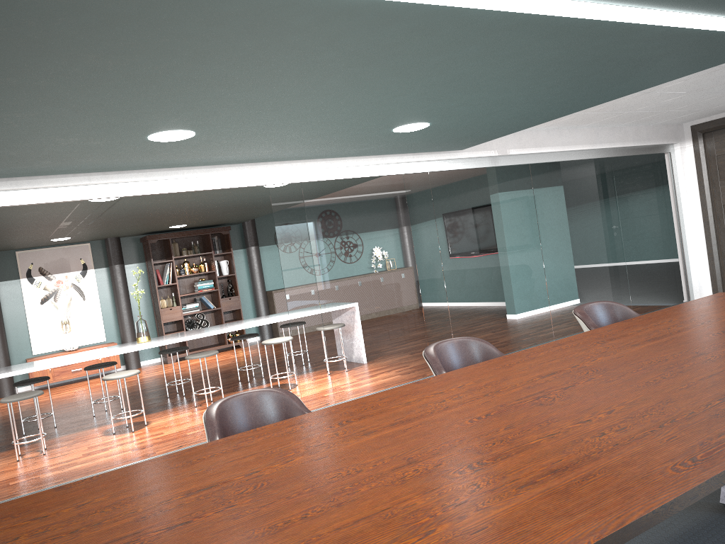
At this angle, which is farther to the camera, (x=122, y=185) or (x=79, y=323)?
(x=79, y=323)

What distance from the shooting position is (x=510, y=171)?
6.12 metres

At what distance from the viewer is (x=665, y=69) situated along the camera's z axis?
356 cm

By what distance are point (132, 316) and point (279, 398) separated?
771 centimetres

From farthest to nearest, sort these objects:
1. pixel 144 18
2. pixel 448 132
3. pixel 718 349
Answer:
pixel 448 132 → pixel 718 349 → pixel 144 18

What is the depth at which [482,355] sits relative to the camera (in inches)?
125

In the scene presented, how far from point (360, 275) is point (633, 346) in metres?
2.82

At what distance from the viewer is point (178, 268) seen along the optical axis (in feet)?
32.6

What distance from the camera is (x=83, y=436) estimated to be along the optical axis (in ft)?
18.5

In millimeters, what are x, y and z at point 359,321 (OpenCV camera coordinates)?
(-26, 405, 5168)

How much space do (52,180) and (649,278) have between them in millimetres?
6159

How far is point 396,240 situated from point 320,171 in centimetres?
90

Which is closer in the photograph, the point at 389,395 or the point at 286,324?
the point at 389,395

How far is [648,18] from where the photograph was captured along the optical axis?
98.7 inches

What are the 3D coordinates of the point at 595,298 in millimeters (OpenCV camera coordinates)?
(2467, 282, 6661)

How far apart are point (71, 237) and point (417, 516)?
327 inches

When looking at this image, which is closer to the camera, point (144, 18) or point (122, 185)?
point (144, 18)

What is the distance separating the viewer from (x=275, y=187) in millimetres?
4851

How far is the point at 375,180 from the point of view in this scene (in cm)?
531

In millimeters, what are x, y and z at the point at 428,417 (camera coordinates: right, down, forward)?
(215, 473, 2040)

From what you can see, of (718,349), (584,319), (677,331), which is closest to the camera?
(718,349)

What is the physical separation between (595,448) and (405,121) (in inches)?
109

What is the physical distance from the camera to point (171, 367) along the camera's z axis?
29.9 feet
